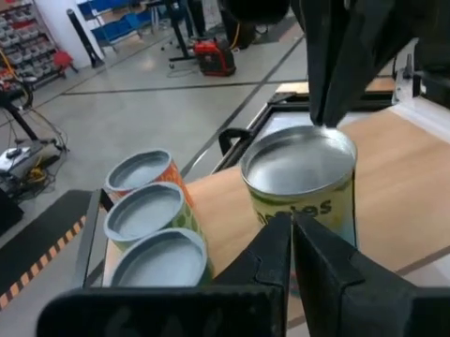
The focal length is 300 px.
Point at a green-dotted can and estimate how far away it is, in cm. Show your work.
Location: (153, 210)
Opposite edges: (105, 222), (190, 207)
Size in the image = √((190 - 105)² + (222 - 207)²) = 86 px
True size ≈ 6.6 cm
Depth = focal length · true size / size in the image = 300 · 6.6 / 86 = 23.0 cm
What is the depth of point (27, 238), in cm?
197.4
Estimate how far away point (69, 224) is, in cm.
199.8
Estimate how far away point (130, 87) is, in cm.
410.4
